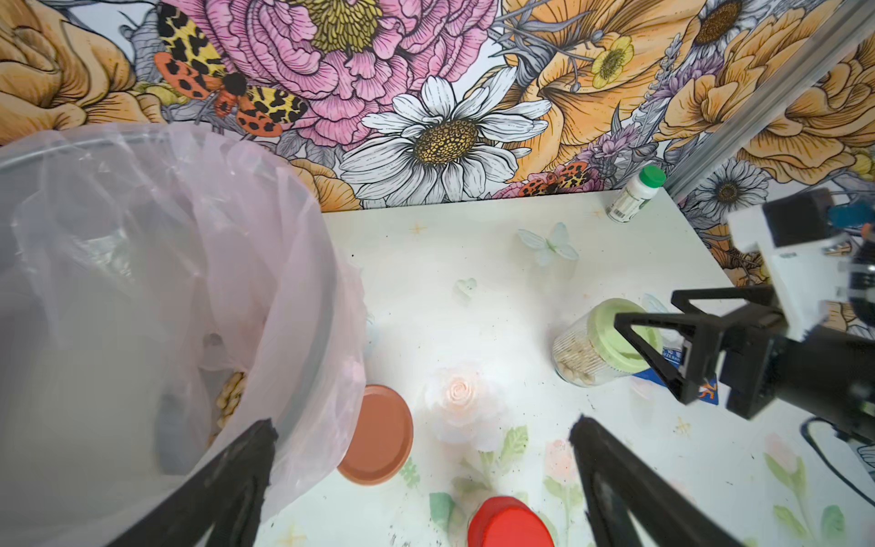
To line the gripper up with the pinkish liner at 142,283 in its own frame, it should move 23.9 centimeters to the left and 4.1 centimeters down.
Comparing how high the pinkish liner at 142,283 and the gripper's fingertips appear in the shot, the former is higher.
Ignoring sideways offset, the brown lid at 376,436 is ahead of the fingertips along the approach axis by 13.1 centimeters.
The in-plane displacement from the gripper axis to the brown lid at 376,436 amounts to 5.0 centimeters to the left and 18.2 centimeters down.
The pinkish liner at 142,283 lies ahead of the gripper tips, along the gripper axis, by 16.0 centimeters.
